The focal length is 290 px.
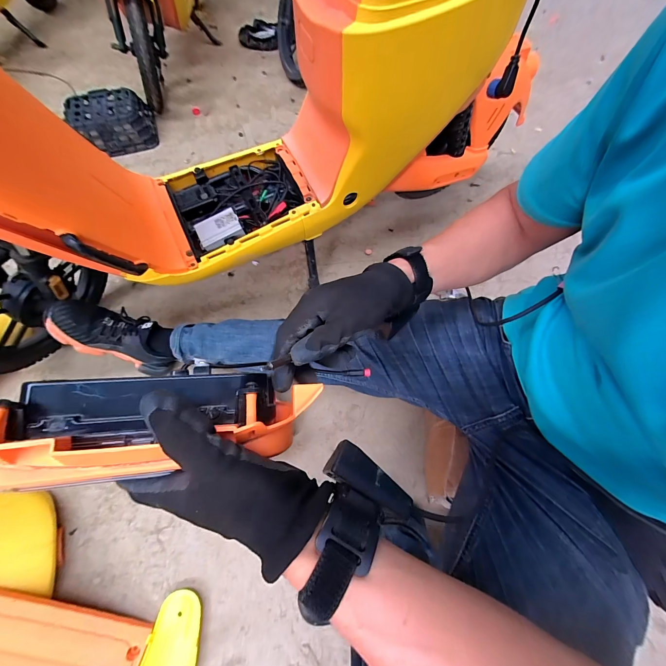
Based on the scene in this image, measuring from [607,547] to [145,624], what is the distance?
2.427 ft

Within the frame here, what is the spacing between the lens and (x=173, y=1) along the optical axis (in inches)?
52.08

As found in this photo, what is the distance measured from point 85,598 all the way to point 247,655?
1.069 feet

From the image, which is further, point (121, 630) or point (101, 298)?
point (101, 298)

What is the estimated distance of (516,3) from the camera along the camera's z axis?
462 millimetres

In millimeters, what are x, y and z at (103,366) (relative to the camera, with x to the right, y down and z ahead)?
(-599, 88, 768)

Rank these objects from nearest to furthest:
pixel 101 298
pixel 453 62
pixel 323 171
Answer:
pixel 453 62 → pixel 323 171 → pixel 101 298

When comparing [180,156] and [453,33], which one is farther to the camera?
[180,156]

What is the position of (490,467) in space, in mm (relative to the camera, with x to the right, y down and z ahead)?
(181, 155, 338)

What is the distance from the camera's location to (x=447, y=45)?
0.46 metres

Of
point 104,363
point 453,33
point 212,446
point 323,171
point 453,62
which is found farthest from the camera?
point 104,363

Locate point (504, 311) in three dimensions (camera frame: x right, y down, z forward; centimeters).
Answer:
(24.8, -3.1, 42.5)

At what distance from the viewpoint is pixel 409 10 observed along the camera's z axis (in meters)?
0.41

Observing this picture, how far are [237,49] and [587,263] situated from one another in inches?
88.97

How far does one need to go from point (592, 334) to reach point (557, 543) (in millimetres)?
190

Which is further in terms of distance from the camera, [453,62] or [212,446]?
[453,62]

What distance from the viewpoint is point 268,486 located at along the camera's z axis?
0.602 feet

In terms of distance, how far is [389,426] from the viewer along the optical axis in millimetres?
710

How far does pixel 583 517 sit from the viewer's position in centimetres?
28.0

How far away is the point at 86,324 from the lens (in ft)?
1.96

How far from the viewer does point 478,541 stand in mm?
269

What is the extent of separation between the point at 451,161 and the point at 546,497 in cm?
78.9

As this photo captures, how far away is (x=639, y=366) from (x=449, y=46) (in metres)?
0.54
